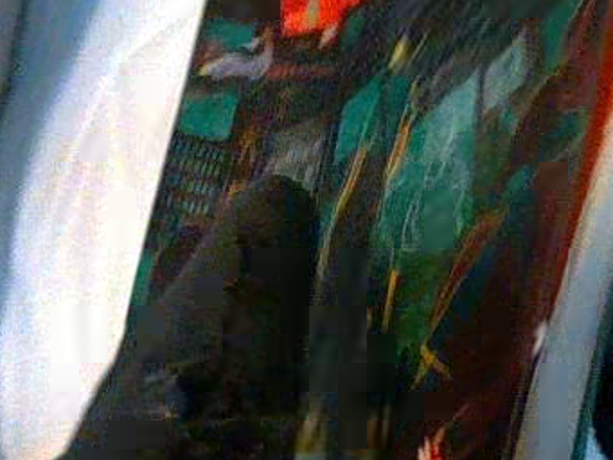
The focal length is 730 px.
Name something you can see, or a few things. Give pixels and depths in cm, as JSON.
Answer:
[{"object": "book", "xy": [450, 180], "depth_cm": 10.4}]

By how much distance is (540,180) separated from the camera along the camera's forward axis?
0.267ft

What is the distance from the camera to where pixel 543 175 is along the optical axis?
81 millimetres

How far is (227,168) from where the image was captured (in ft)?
0.611

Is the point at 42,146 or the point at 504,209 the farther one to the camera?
the point at 42,146

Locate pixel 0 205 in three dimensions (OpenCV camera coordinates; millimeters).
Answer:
(-102, -9, 260)

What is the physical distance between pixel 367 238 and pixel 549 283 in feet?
0.173

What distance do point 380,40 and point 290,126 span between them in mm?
33

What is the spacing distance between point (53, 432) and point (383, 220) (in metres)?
0.163

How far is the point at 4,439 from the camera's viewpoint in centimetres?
25.4

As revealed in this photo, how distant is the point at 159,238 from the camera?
0.676 ft

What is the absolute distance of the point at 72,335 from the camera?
0.236 m

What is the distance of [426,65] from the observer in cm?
12.2

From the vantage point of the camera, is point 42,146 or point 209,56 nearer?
point 209,56

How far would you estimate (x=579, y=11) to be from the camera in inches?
3.25

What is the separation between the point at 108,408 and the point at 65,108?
0.660ft

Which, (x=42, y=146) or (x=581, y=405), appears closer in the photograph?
(x=581, y=405)

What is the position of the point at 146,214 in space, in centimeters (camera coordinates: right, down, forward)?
(-4.6, -0.5, 21.9)
